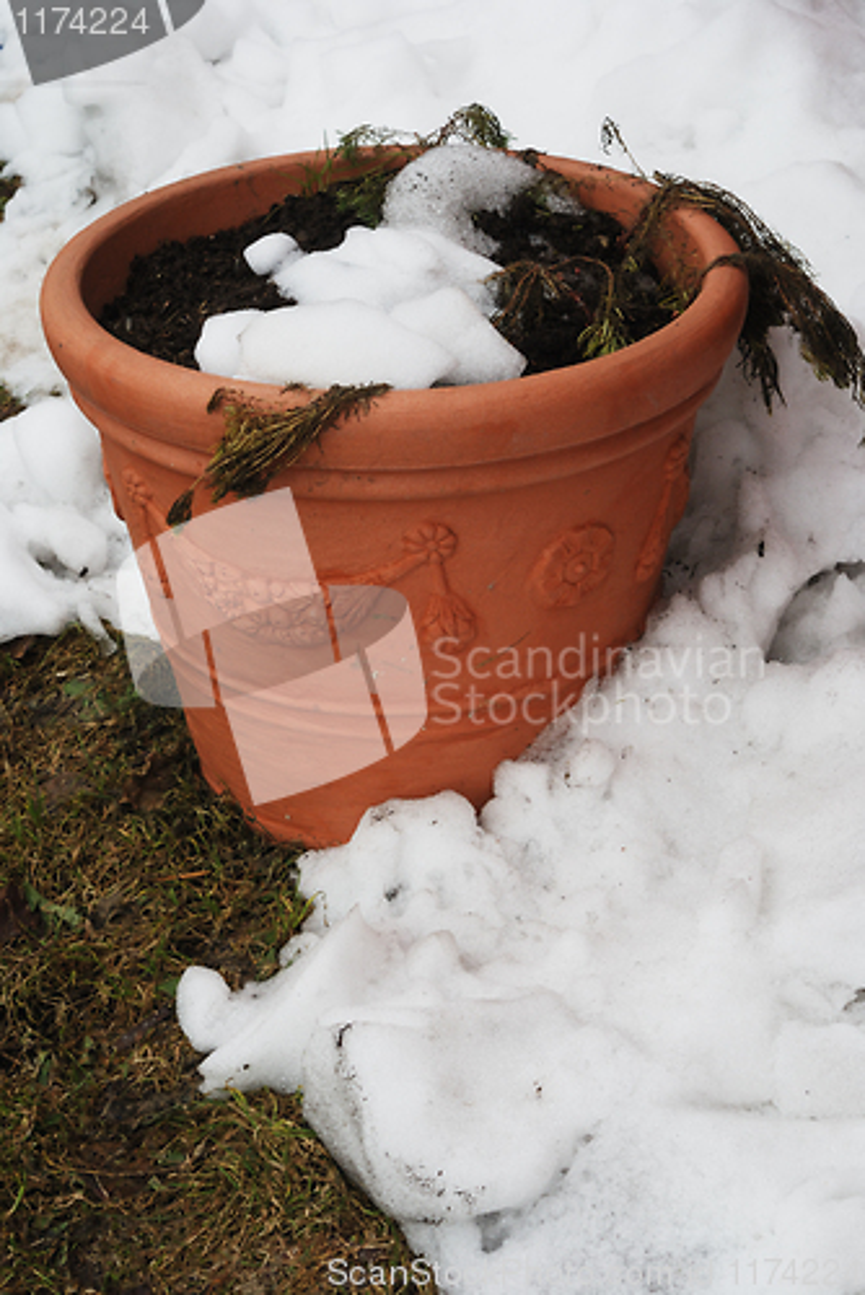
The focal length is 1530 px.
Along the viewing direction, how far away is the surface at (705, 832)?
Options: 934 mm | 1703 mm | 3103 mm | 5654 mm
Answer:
934 mm
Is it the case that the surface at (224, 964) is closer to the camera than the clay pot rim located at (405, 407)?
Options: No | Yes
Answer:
No
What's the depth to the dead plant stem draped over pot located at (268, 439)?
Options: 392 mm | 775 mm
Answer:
775 mm
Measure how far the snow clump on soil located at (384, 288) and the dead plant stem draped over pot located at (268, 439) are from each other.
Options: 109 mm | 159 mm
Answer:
159 mm
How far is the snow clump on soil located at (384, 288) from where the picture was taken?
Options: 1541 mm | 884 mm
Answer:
884 mm
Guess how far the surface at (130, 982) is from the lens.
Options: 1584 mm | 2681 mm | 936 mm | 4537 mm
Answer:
936 mm
